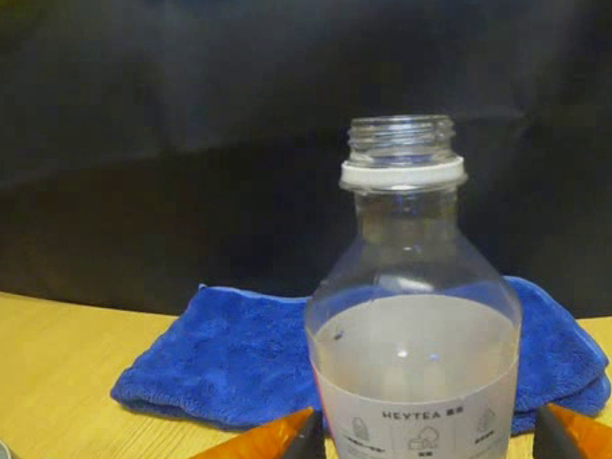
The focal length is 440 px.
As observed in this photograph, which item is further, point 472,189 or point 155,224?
point 155,224

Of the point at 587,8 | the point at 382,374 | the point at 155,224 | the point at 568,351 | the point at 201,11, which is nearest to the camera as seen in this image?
the point at 382,374

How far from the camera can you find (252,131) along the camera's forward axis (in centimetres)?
33.4

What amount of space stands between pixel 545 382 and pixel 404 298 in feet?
0.521

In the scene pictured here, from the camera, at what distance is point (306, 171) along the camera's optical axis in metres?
0.332

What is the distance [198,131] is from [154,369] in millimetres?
214

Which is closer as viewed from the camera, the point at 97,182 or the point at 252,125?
the point at 252,125

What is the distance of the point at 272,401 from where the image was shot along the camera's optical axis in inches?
9.22

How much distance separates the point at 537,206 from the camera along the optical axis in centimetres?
28.8

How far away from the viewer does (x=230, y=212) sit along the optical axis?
0.361 metres

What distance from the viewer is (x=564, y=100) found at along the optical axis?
25.9 cm

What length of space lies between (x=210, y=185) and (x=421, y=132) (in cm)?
28.9

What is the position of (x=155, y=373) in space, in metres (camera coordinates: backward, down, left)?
(-0.264, 0.107, 0.109)

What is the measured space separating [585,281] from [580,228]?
5.5 centimetres

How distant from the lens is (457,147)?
0.293 metres

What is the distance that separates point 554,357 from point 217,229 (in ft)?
0.944

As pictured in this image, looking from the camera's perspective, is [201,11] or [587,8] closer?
[587,8]

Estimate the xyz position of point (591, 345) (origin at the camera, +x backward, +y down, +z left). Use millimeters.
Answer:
(-189, 75, -154)

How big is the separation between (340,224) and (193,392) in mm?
182

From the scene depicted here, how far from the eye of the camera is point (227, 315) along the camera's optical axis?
13.30 inches

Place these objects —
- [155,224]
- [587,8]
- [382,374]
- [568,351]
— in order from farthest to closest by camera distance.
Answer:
[155,224] > [587,8] > [568,351] > [382,374]

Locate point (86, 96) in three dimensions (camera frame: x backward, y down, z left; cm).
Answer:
(-37.4, -14.8, 23.5)

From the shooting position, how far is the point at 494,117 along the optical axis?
27.9 cm
